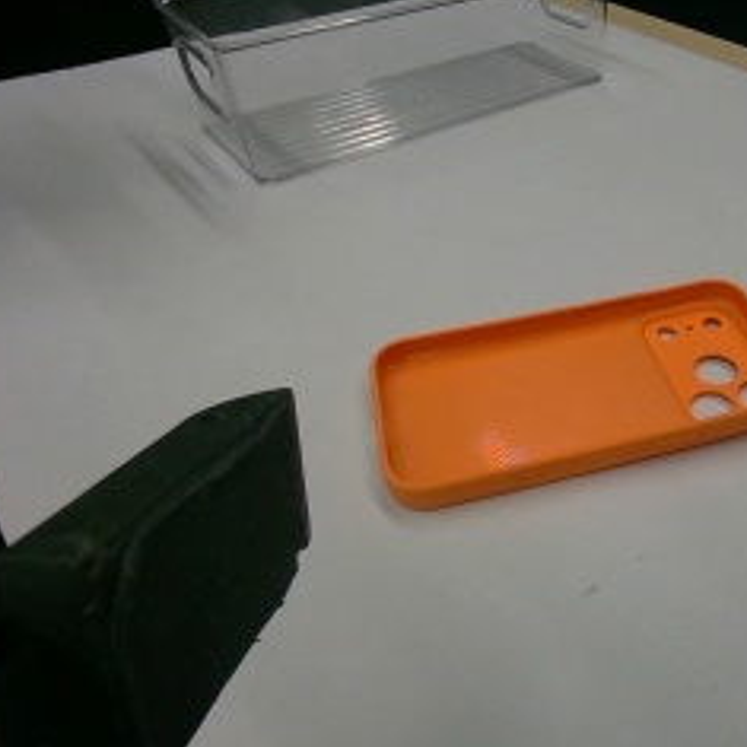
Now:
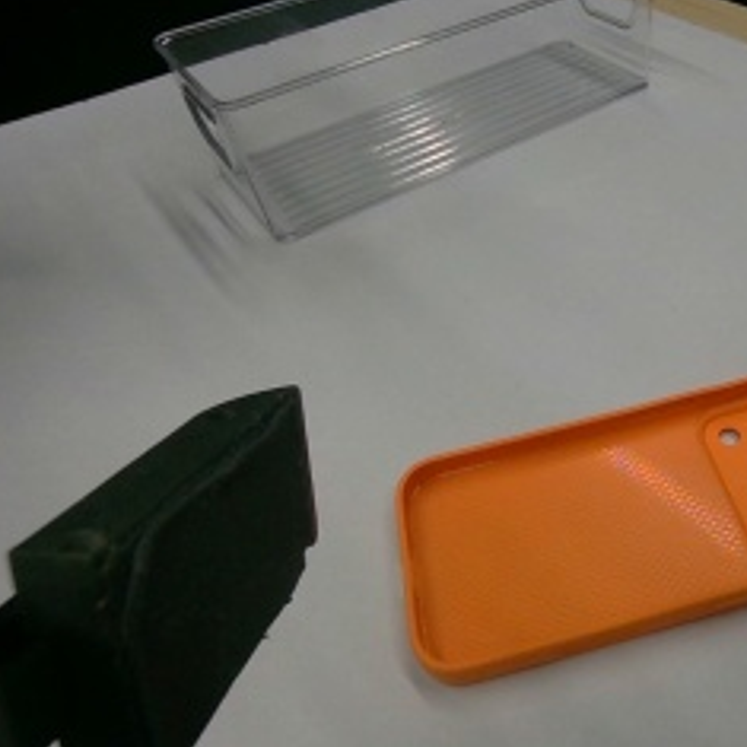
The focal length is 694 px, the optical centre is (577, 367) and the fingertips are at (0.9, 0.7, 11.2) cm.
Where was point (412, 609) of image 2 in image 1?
[384, 453]
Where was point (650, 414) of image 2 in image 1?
[596, 313]
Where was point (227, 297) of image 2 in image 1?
[212, 227]
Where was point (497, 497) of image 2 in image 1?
[461, 373]
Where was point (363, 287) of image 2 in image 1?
[340, 221]
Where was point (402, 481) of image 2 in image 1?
[376, 357]
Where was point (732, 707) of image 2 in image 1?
[663, 523]
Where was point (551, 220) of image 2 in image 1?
[513, 176]
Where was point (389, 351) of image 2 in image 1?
[364, 269]
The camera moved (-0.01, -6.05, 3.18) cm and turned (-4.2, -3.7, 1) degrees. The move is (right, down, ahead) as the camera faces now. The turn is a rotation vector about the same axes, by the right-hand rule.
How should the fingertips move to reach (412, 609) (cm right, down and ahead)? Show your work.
In image 1: (384, 453)
Lens distortion: small
Without the rotation = (384, 453) rotated by (4.2, 3.7, -1) degrees = (434, 404)
Parallax in y = 404 - 609 = -205 px
Pixels from centre = 404 - 367 = 37 px
Depth = (focal length * move down - pixels from centre * move ahead) / parallax = (694 * (-6.05) - 37 * 3.18) / (-205) = (-4198.7 - 117.66) / (-205) = -4316.36 / (-205) = 21.1 cm
Right of the camera = (x - centre x) * depth / focal length = (412 - 577) * 21.1 / 694 = -5.0 cm
Down from the camera = (y - centre y) * depth / focal length = (609 - 367) * 21.1 / 694 = 7.4 cm
Offset = (right, down, depth) - fingertips = (-5.0, 7.4, 21.1) - (0.9, 0.7, 11.2) = (-5.9, 6.7, 9.9) cm
Would the fingertips close on that exact spot? no
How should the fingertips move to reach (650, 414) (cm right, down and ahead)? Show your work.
In image 1: (596, 313)
Lens distortion: small
Without the rotation = (596, 313) rotated by (4.2, 3.7, -1) degrees = (640, 260)
Parallax in y = 260 - 414 = -154 px
Pixels from centre = 260 - 367 = -107 px
Depth = (focal length * move down - pixels from centre * move ahead) / parallax = (694 * (-6.05) - (-107) * 3.18) / (-154) = (-4198.7 - (-340.26)) / (-154) = -3858.44 / (-154) = 25.1 cm
Right of the camera = (x - centre x) * depth / focal length = (650 - 577) * 25.1 / 694 = 2.6 cm
Down from the camera = (y - centre y) * depth / focal length = (414 - 367) * 25.1 / 694 = 1.7 cm
Offset = (right, down, depth) - fingertips = (2.6, 1.7, 25.1) - (0.9, 0.7, 11.2) = (1.7, 1.0, 13.9) cm
Would the fingertips close on that exact spot? no
